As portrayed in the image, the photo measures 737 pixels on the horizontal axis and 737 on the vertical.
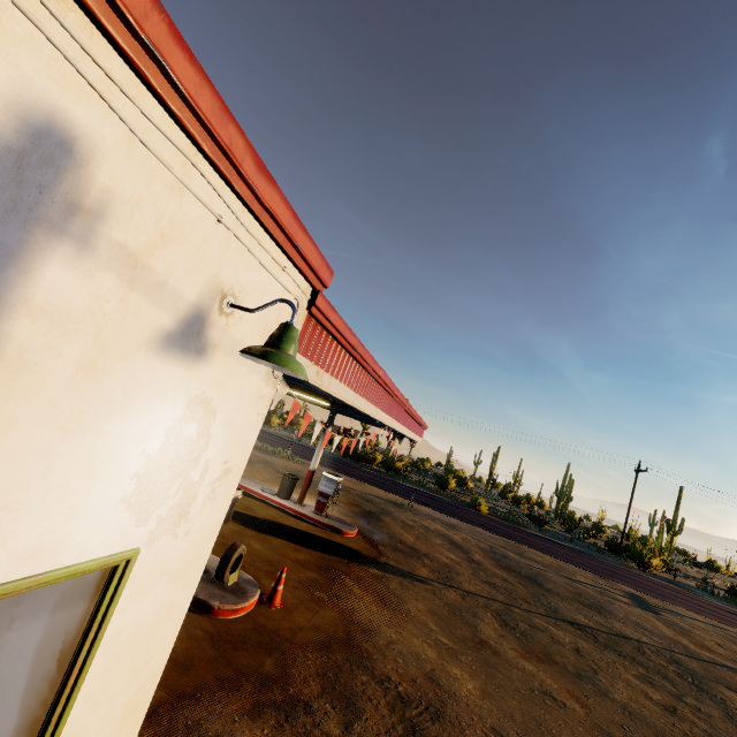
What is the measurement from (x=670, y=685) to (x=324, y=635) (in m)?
9.69

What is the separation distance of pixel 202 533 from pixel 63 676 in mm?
1036

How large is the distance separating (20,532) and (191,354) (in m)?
1.15

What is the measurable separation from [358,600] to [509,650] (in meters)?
3.77

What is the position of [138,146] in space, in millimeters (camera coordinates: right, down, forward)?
(-1034, -998, 1659)

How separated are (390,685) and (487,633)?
4343 millimetres

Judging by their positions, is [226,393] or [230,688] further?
[230,688]

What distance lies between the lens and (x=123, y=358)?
74.4 inches

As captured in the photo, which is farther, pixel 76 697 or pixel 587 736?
pixel 587 736

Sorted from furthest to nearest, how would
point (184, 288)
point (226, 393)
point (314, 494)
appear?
point (314, 494), point (226, 393), point (184, 288)

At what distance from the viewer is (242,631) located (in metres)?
6.01

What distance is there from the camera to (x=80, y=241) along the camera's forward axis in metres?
1.55

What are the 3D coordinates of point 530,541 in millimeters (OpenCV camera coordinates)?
(10311, 11045, 23484)

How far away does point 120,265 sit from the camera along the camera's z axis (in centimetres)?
174

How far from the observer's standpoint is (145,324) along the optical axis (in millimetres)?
1949

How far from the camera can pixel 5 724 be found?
1923 mm

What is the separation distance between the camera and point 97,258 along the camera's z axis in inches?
64.3

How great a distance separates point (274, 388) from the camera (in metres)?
3.36

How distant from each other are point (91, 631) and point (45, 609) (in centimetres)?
40

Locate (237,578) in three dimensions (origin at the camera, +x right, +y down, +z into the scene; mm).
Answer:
(-2548, 4097, 7184)

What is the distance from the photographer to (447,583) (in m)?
11.8

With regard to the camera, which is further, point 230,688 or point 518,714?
point 518,714

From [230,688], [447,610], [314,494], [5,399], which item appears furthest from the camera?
[314,494]
